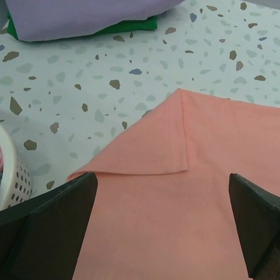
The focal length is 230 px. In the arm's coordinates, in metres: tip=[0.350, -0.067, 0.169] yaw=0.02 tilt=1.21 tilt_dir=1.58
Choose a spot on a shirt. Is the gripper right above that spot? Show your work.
Shirt: pixel (154, 149)
Where the gripper would land: (161, 204)
Offset right in the picture ≈ -0.012 m
Offset up in the picture ≈ 0.072 m
Picture right, in the arm's axes = (cos(yaw), sin(yaw)) = (cos(0.02), sin(0.02)) = (1.000, 0.020)
Picture up, in the arm's axes = (-sin(yaw), cos(yaw)) = (-0.020, 1.000)
Move = offset right × picture right + offset up × picture up = -0.012 × (1.000, 0.020) + 0.072 × (-0.020, 1.000) = (-0.013, 0.072) m
New position = tip + move = (0.350, -0.067) + (-0.013, 0.072) = (0.337, 0.005) m
Distance to move = √((-0.013)² + 0.072²) = 0.073 m
Lined up (within 0.02 m)? 0.073 ≥ 0.02, so no
